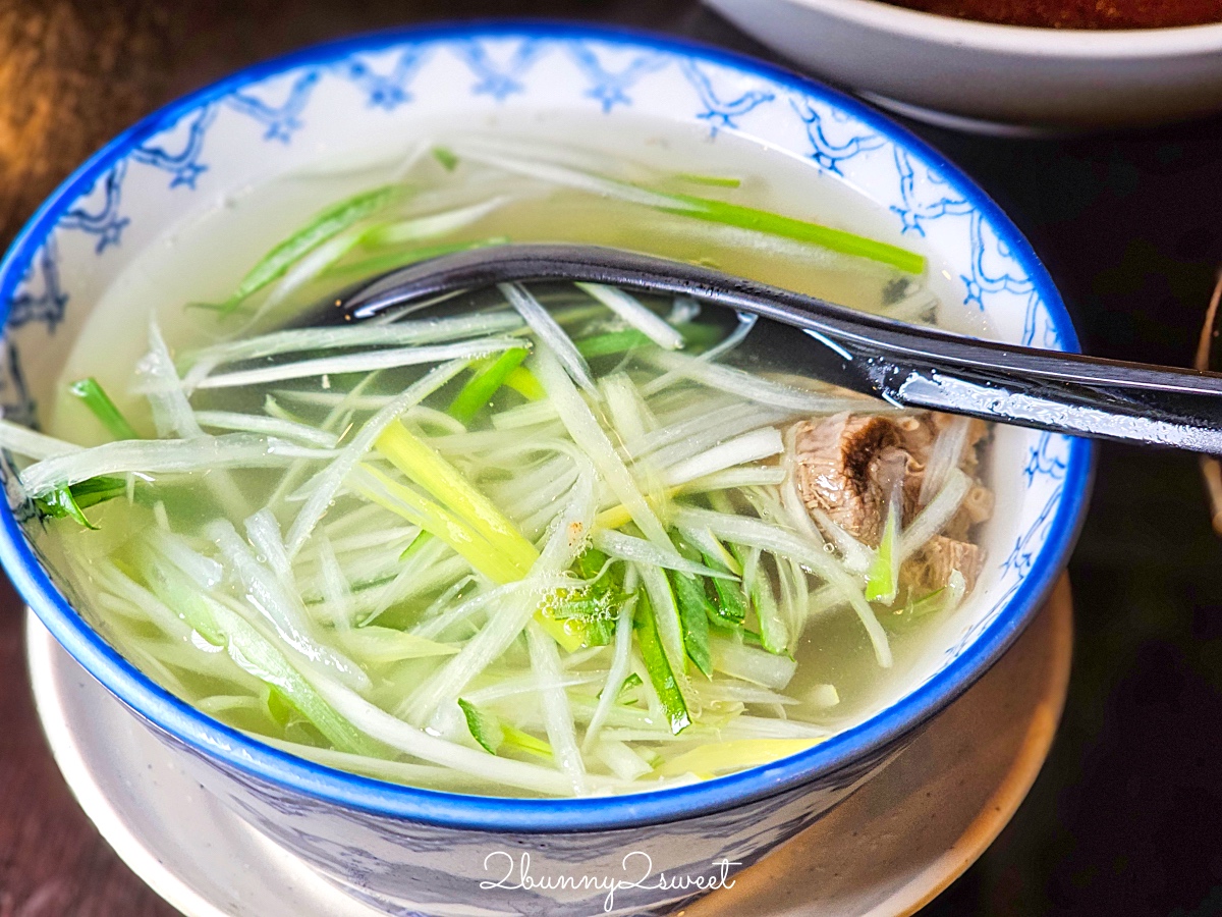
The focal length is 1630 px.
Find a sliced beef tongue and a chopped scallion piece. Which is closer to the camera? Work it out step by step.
Sliced beef tongue: at (869, 477), depth ≈ 21.0 cm
Chopped scallion piece: at (311, 238), depth ≈ 25.2 cm
Depths: 21.0 < 25.2
Answer: sliced beef tongue
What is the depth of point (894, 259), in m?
0.237
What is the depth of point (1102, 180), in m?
0.268
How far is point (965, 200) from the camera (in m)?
0.227
